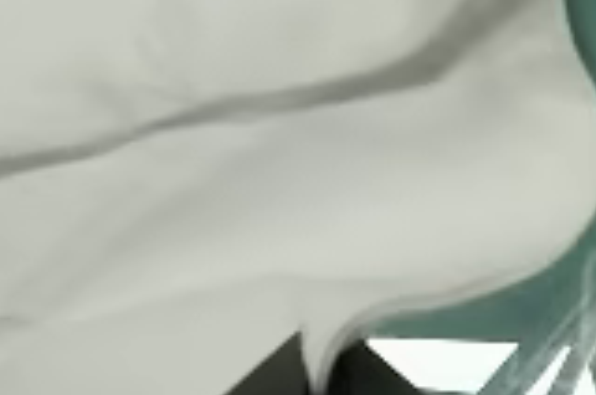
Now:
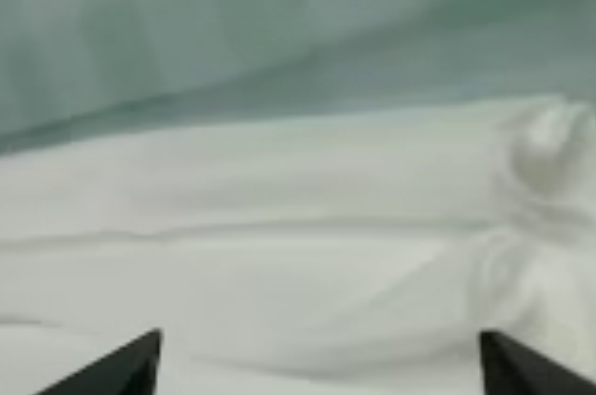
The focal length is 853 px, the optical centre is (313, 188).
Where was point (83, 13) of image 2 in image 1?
out of view
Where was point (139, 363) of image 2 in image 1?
on the gripper
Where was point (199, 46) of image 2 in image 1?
out of view
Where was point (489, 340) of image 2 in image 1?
on the gripper
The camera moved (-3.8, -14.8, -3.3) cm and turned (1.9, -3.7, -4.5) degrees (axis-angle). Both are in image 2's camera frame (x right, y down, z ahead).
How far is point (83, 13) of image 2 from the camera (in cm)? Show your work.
Same point in image 1: out of view, so can't triangulate
Depth ≈ 31.0 cm
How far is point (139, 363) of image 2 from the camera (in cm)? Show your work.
Same point in image 1: it moves with the camera, so can't triangulate
Depth ≈ 17.5 cm
